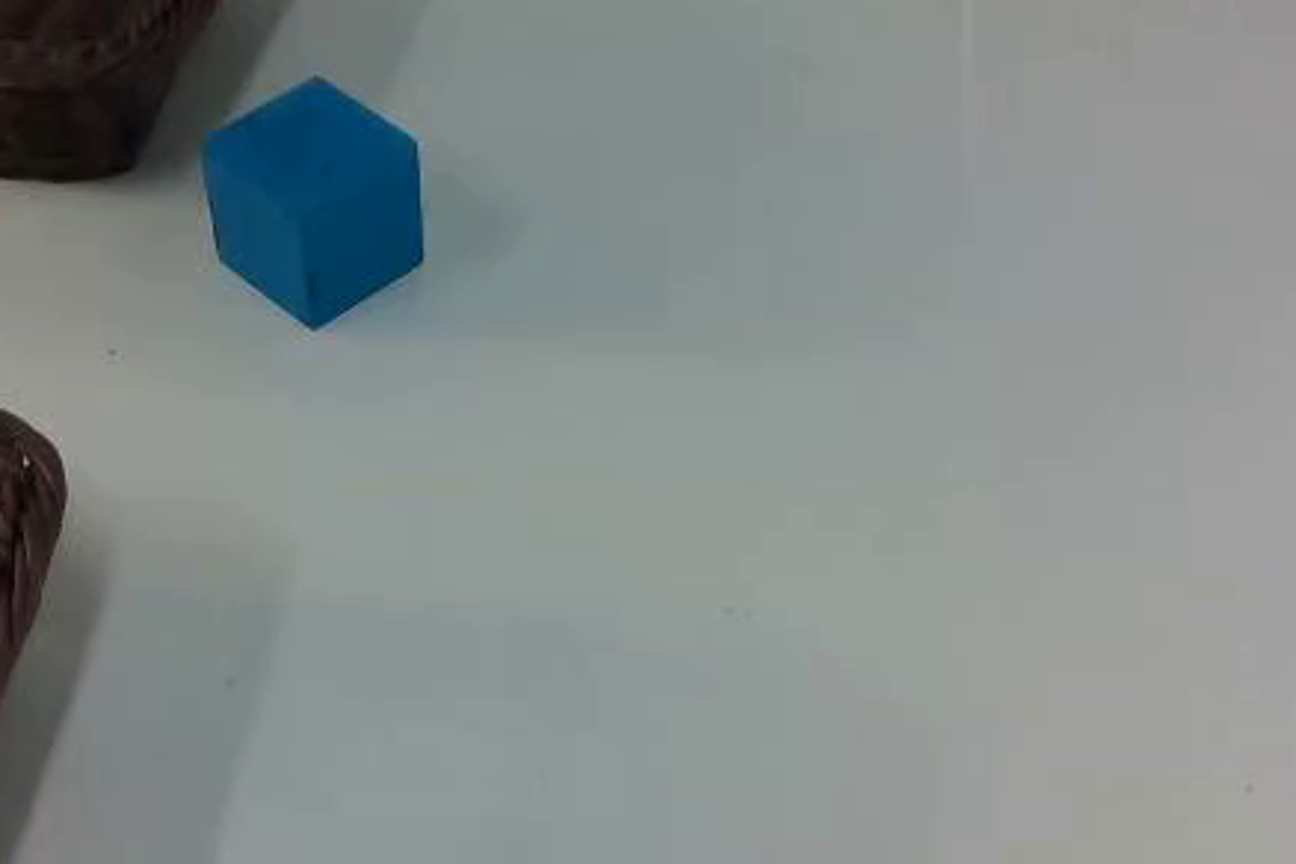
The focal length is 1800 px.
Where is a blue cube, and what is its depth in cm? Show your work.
Location: (318, 199)
Edge pixels: (265, 100), (369, 296)
Apparent size = √((369 − 265)² + (296 − 100)²) = 222 px
Real size ≈ 6.8 cm
Distance from the camera = focal length × real size ÷ apparent size = 1800 × 6.8 ÷ 222 = 55.1 cm
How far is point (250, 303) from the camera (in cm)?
58.2
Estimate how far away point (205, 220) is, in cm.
61.0
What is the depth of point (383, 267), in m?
0.578
